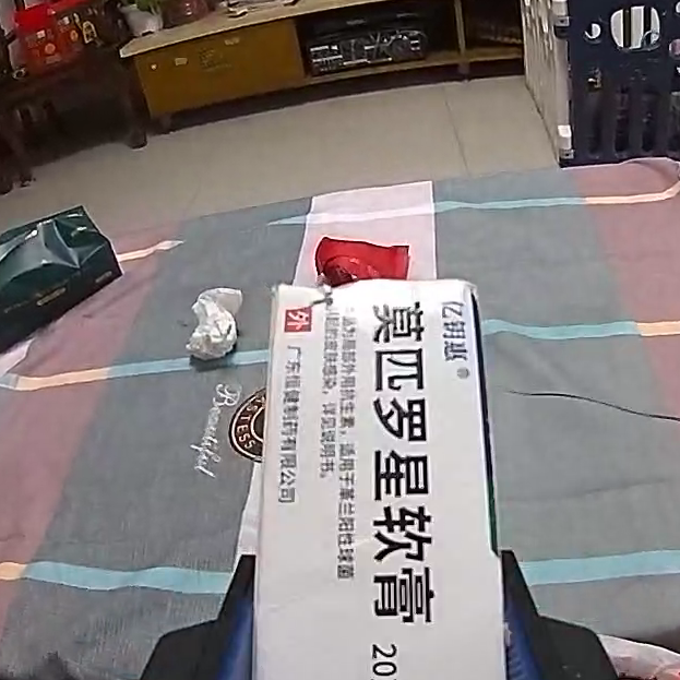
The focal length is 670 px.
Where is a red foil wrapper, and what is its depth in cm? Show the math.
Location: (360, 263)
Edges: (315, 260), (408, 271)
Span in the image = √((408 − 315)² + (271 − 260)²) = 94 px
Actual span ≈ 7.9 cm
Depth = focal length × actual span ÷ span in the image = 670 × 7.9 ÷ 94 = 56.3 cm
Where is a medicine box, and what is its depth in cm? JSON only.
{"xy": [377, 569], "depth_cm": 10.6}
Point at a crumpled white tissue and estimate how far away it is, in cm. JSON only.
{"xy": [215, 325], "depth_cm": 52.4}
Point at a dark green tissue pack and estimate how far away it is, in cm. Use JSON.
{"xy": [44, 279], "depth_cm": 60.0}
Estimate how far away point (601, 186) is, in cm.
65.4
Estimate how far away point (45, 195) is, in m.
2.22
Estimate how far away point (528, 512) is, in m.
0.39
